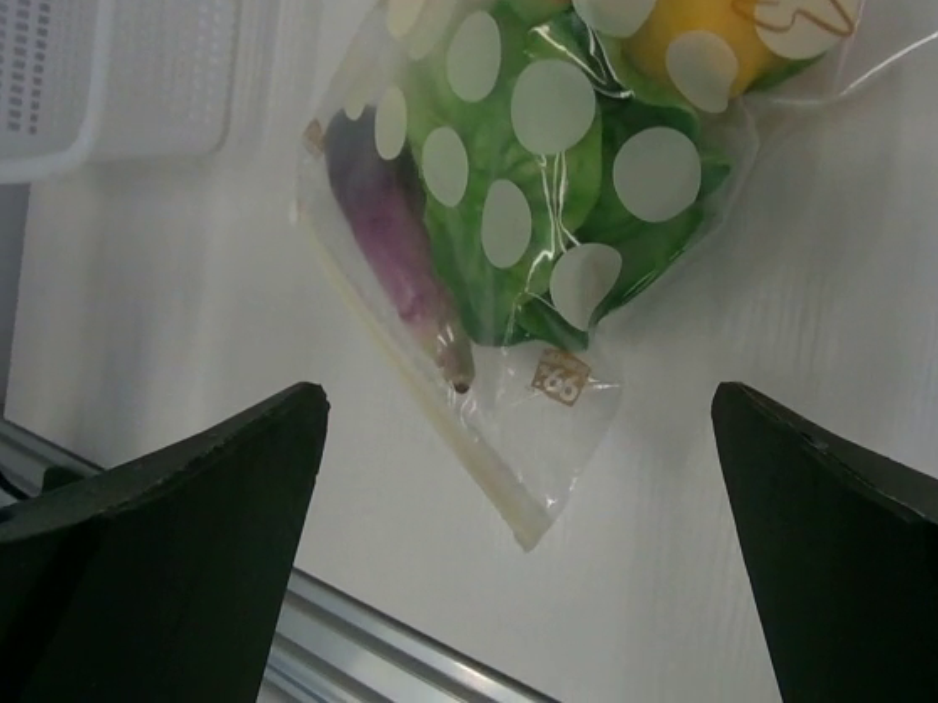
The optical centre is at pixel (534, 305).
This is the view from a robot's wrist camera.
Find the displacement vector from the gripper fingertips to the purple eggplant, in m, with components along the camera axes, x right, y down, z forward. -> (-0.065, -0.069, 0.143)
